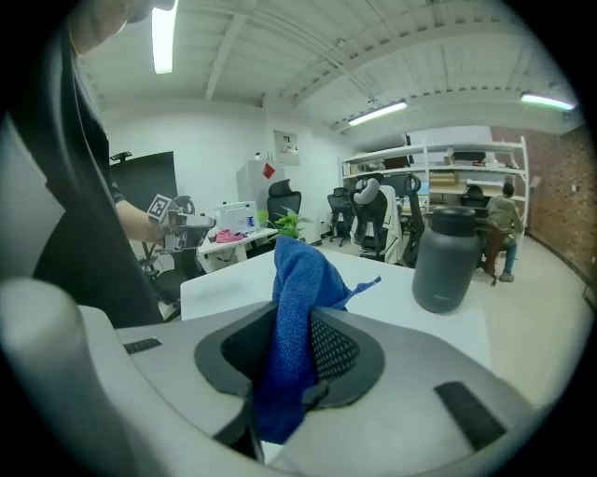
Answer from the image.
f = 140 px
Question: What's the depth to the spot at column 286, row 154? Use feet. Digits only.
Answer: 7.2

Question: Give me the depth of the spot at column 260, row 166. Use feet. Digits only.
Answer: 5.3

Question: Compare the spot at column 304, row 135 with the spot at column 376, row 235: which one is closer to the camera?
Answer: spot at column 376, row 235

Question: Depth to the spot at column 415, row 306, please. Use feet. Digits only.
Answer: 0.8

